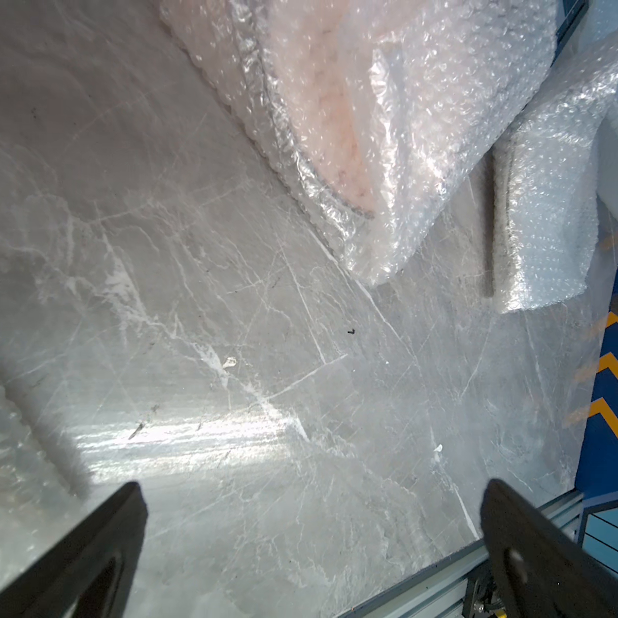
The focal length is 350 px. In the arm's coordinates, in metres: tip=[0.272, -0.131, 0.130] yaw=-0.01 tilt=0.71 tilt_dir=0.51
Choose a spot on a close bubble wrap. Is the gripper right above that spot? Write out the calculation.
Close bubble wrap: pixel (373, 93)
Where the gripper would land: (188, 379)
Offset right in the image ≈ 0.059 m
Offset up in the image ≈ 0.124 m
Image right, in the arm's axes = (cos(yaw), sin(yaw)) = (cos(-0.01), sin(-0.01)) = (1.000, -0.010)
Image up, in the arm's axes = (-sin(yaw), cos(yaw)) = (0.010, 1.000)
Move = offset right × image right + offset up × image up = 0.059 × (1.000, -0.010) + 0.124 × (0.010, 1.000) = (0.060, 0.123) m
New position = tip + move = (0.272, -0.131) + (0.060, 0.123) = (0.332, -0.008) m
Distance to move = √(0.060² + 0.123²) = 0.137 m
Lined up (within 0.02 m)? 0.137 ≥ 0.02, so no
